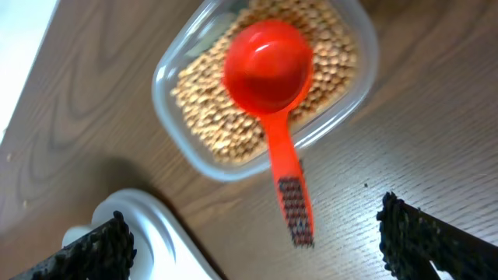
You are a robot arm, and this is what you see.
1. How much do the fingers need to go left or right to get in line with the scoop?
1.5 centimetres to the right
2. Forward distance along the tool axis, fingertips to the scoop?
~11.5 centimetres
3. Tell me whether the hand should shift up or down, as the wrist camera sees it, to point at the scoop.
Up
